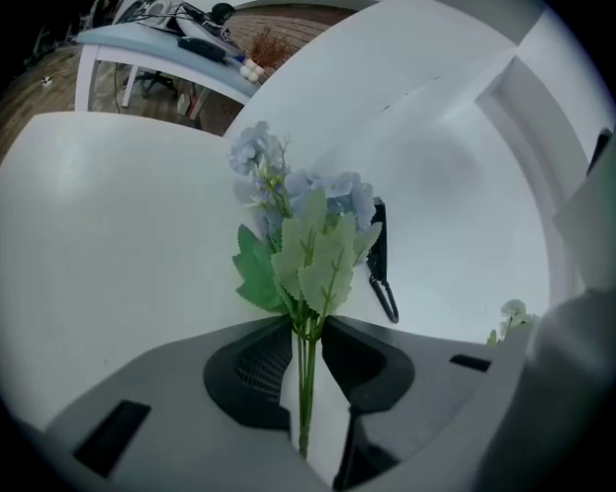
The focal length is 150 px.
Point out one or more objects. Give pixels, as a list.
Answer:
- thin green stems (306,378)

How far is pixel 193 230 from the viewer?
3.44 inches

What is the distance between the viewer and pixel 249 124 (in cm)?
39.1

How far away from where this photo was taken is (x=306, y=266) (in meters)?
0.094

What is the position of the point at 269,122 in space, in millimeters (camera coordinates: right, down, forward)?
(-110, -357, 348)

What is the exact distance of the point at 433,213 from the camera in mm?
342

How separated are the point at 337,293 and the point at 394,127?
0.394 metres

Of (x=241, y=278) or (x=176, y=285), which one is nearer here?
(x=176, y=285)

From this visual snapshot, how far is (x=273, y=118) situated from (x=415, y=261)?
58.3 centimetres

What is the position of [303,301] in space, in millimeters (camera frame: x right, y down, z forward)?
(-3, 37, 96)

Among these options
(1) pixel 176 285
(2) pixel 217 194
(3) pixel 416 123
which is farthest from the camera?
(3) pixel 416 123

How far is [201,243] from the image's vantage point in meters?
0.089

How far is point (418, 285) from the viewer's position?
1.273ft

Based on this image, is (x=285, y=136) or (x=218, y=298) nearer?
(x=218, y=298)

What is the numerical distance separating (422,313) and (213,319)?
1.812 ft

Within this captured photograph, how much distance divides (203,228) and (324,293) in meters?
0.096

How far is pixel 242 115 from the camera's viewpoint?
1.324 feet

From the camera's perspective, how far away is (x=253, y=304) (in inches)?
4.31
